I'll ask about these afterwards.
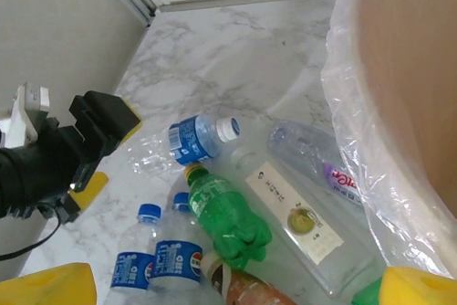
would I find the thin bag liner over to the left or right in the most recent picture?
right
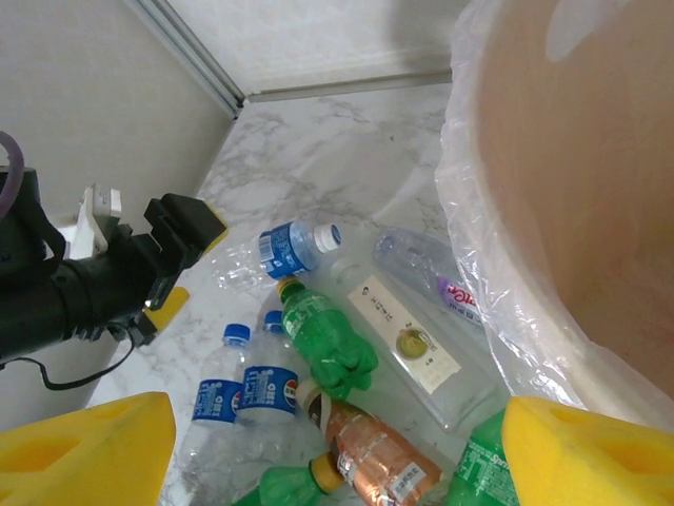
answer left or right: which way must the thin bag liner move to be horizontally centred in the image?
left
